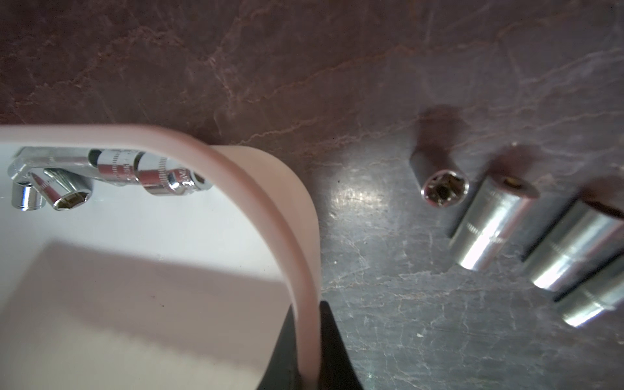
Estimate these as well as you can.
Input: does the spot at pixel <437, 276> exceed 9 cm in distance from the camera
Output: yes
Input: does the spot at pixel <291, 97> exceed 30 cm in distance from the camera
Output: no
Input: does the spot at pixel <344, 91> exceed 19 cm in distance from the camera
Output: no
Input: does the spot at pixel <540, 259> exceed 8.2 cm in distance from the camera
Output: yes
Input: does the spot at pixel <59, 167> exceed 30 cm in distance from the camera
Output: no
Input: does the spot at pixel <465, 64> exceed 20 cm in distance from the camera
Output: no
